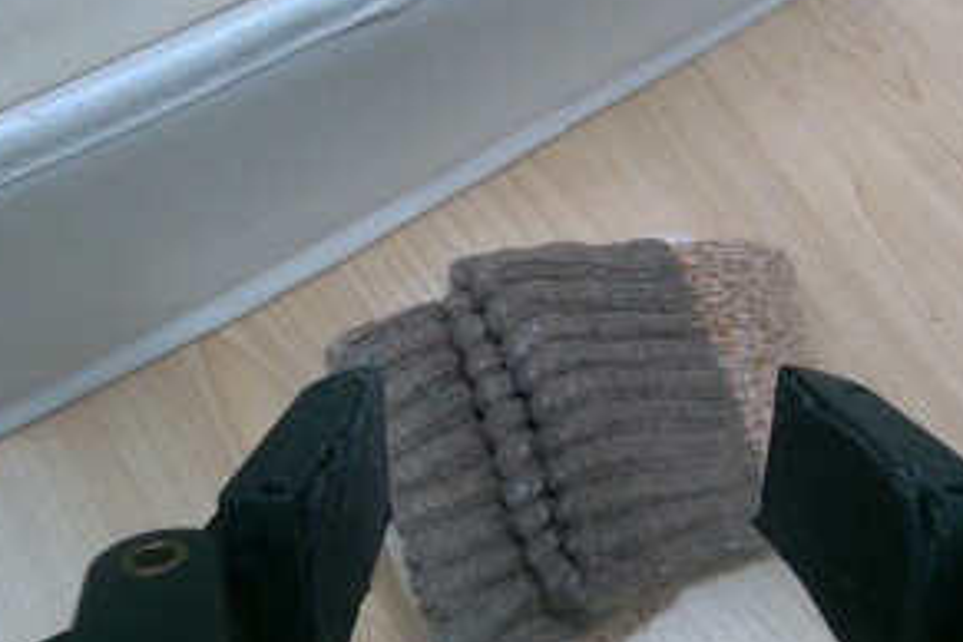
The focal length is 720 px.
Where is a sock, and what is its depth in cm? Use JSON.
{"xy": [580, 455], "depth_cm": 15.1}
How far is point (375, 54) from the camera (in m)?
0.179
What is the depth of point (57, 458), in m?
0.223
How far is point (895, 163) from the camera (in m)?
0.280
